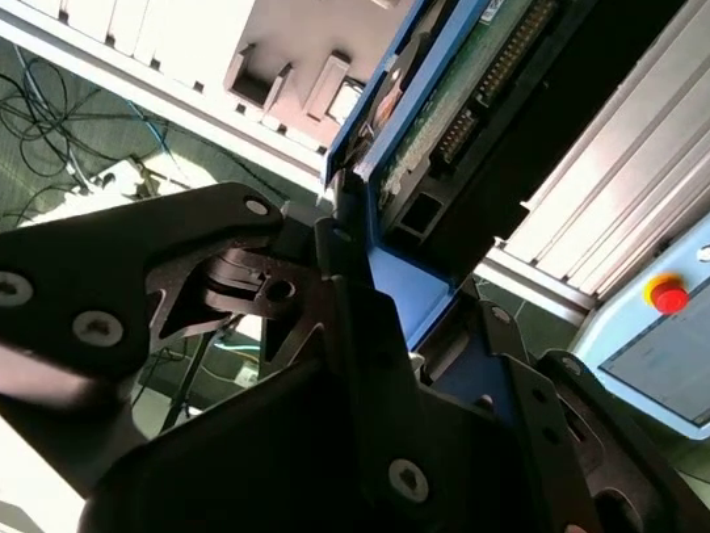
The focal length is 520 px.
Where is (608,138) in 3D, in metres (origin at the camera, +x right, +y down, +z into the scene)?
(0.223, -0.112, 0.455)

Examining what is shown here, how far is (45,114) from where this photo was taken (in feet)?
4.353

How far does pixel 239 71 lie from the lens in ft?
1.340

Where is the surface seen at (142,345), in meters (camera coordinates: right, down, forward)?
(-0.029, 0.011, 0.070)

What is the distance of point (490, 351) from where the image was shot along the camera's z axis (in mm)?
113

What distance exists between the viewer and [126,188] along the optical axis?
1417 millimetres

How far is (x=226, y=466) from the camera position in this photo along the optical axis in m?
0.065

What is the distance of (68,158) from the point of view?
1385 mm

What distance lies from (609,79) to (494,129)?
26 mm

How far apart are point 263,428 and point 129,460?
18 millimetres

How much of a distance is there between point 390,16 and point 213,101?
0.169 meters

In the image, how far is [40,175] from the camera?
1414mm

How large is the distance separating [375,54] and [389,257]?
0.333 metres

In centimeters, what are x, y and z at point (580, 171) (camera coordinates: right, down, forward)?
(20.5, -8.7, 47.2)

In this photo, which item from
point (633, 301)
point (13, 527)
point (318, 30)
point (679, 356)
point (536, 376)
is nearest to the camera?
point (536, 376)

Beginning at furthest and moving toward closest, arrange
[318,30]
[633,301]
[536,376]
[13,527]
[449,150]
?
[633,301] → [318,30] → [13,527] → [449,150] → [536,376]

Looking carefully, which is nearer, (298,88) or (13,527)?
(13,527)

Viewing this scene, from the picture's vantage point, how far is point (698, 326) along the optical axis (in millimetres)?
515

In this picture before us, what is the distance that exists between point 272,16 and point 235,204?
352 mm

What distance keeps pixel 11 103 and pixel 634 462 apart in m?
1.600

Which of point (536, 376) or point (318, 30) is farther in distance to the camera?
point (318, 30)

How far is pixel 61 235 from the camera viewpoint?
0.079 metres

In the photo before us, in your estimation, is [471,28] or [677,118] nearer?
[471,28]
